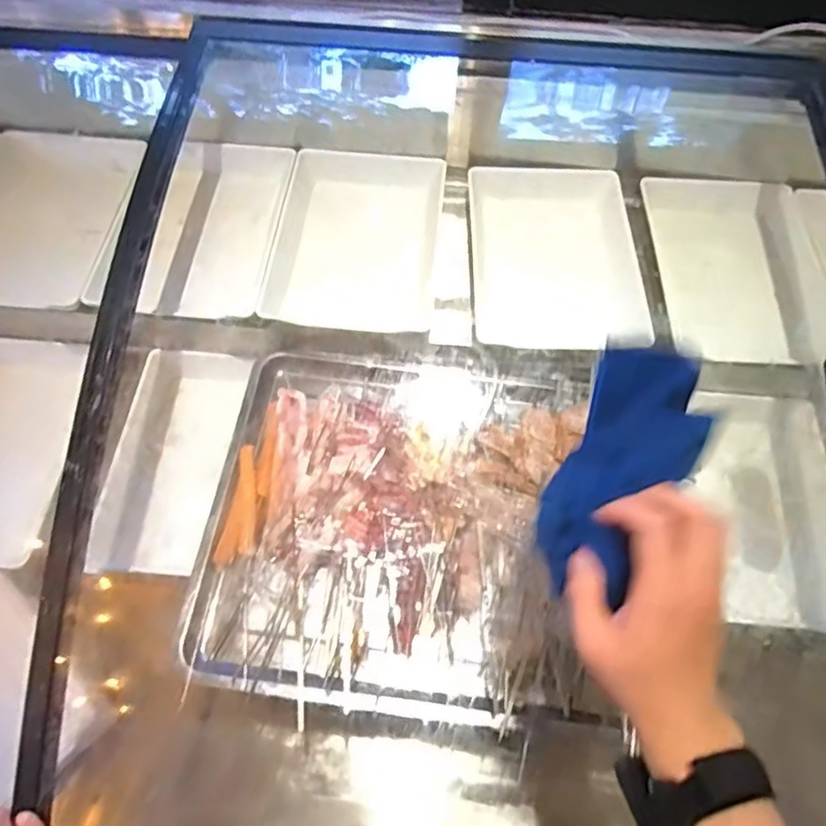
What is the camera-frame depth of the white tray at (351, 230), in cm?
77.3
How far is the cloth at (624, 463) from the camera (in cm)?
40.7
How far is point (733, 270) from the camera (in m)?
0.73
